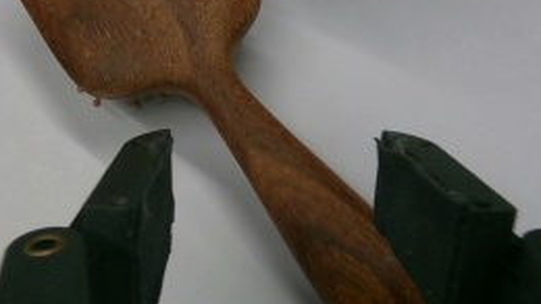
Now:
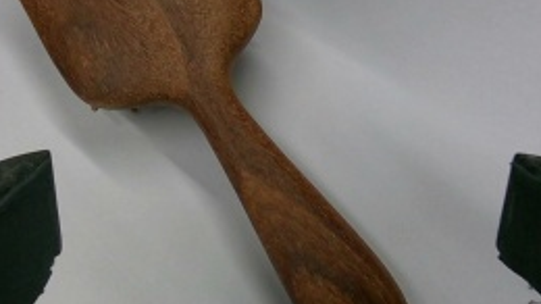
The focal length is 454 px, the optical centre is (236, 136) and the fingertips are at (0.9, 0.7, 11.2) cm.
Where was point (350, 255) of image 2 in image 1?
[365, 224]
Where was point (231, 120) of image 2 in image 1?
[235, 100]
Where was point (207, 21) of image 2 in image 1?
[207, 8]
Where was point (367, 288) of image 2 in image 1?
[384, 256]
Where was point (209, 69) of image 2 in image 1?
[211, 53]
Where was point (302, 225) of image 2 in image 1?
[314, 198]
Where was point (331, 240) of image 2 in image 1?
[344, 211]
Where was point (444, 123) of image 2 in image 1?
[447, 104]
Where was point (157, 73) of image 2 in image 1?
[159, 59]
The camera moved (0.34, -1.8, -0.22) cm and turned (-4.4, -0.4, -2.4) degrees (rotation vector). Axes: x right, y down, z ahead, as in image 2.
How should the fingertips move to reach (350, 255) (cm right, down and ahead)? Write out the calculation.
Same point in image 1: (365, 224)
Lens distortion: small
Corrected for the turn = (365, 224) rotated by (4.4, 0.4, 2.4) degrees = (364, 194)
Parallax in y = 194 − 255 = -61 px
Pixels from centre = 194 − 136 = 58 px
Depth = (focal length × move down − pixels from centre × move ahead) ÷ parallax = (454 × (-1.8) − 58 × (-0.22)) ÷ (-61) = (-817.2 − (-12.76)) ÷ (-61) = -804.44 ÷ (-61) = 13.2 cm
Right of the camera = (x − centre x) × depth ÷ focal length = (350 − 236) × 13.2 ÷ 454 = 3.3 cm
Down from the camera = (y − centre y) × depth ÷ focal length = (255 − 136) × 13.2 ÷ 454 = 3.5 cm
From the fingertips = (right, down, depth) − fingertips = (3.3, 3.5, 13.2) − (0.9, 0.7, 11.2) = (2.4, 2.8, 2.0) cm
If I closed now, would that point be between the fingertips? no
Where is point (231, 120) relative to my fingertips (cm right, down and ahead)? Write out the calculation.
Same point in image 1: (235, 100)
Lens distortion: small
Corrected for the turn = (235, 100) rotated by (4.4, 0.4, 2.4) degrees = (240, 65)
Parallax in y = 65 − 120 = -55 px
Pixels from centre = 65 − 136 = -71 px
Depth = (focal length × move down − pixels from centre × move ahead) ÷ parallax = (454 × (-1.8) − (-71) × (-0.22)) ÷ (-55) = (-817.2 − 15.62) ÷ (-55) = -832.82 ÷ (-55) = 15.1 cm
Right of the camera = (x − centre x) × depth ÷ focal length = (231 − 236) × 15.1 ÷ 454 = -0.2 cm
Down from the camera = (y − centre y) × depth ÷ focal length = (120 − 136) × 15.1 ÷ 454 = -0.5 cm
From the fingertips = (right, down, depth) − fingertips = (-0.2, -0.5, 15.1) − (0.9, 0.7, 11.2) = (-1.1, -1.2, 3.9) cm
If I closed now, would that point be between the fingertips? no
